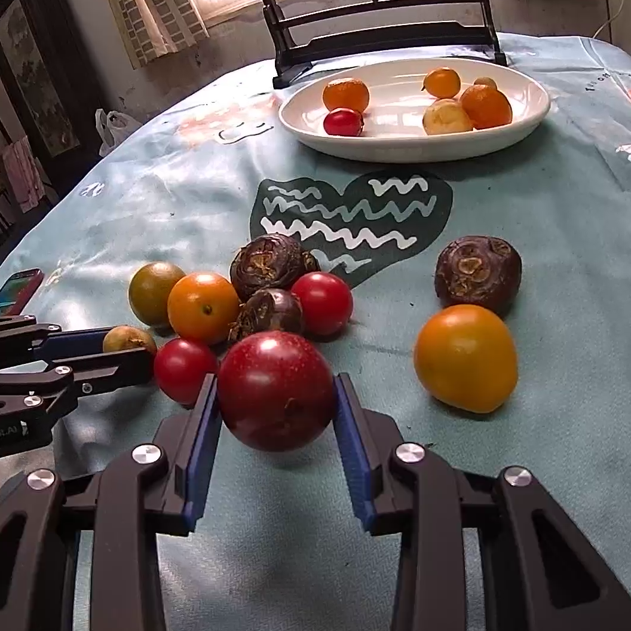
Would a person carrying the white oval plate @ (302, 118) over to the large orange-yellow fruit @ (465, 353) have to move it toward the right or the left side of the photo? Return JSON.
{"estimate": "right"}
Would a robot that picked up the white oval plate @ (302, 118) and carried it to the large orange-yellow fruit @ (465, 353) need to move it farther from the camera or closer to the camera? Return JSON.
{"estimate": "closer"}
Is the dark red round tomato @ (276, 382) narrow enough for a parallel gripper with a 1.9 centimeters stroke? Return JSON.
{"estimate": false}
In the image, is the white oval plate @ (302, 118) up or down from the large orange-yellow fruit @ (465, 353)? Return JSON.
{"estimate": "up"}
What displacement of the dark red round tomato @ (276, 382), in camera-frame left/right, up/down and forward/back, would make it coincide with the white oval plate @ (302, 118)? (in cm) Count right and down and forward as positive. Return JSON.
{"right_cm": 2.3, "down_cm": -19.5, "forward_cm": 23.2}
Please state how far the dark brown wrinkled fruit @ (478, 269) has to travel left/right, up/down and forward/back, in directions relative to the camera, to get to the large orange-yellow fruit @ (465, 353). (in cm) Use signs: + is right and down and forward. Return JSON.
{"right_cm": -2.5, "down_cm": 3.0, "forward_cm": -3.3}
